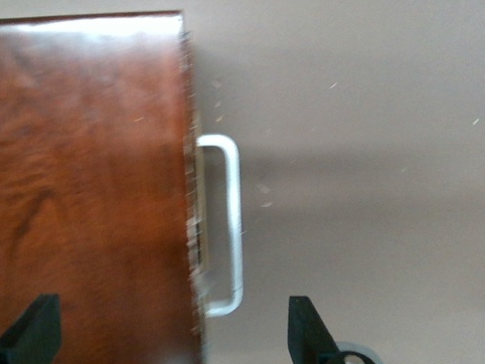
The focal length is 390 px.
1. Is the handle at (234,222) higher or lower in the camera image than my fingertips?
higher
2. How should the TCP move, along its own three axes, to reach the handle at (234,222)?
right: 6.2 centimeters; down: 4.1 centimeters; forward: 33.5 centimeters
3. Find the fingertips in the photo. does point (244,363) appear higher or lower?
lower
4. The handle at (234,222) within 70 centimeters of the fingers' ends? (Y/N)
Y
